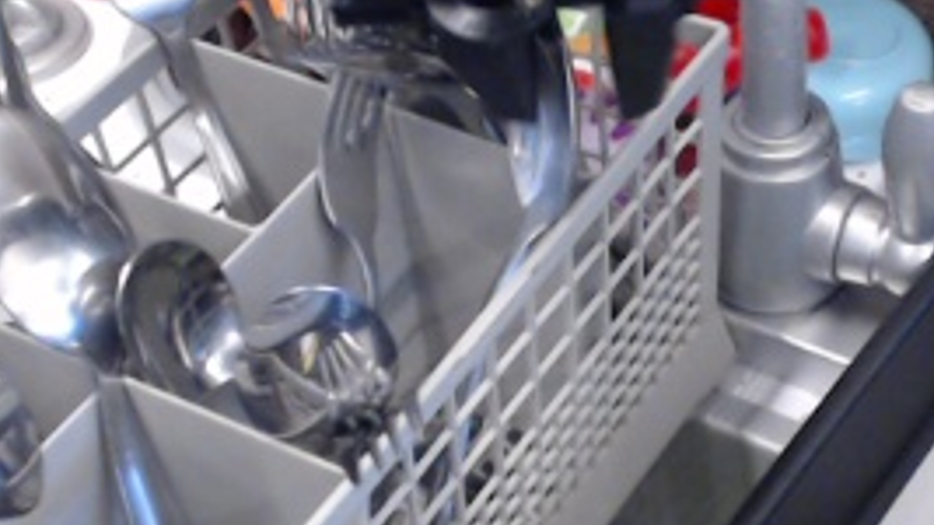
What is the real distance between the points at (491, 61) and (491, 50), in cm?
0.3
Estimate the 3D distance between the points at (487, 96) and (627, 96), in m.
0.033
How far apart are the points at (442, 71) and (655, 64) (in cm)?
4.8
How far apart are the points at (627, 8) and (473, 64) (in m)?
0.039
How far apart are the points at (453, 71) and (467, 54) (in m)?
0.008
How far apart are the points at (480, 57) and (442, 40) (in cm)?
1.1
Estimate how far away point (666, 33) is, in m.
0.475
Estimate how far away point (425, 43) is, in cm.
47.1
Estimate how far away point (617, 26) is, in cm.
47.1
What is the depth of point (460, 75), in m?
0.485
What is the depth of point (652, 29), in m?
0.474
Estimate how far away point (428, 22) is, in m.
0.466
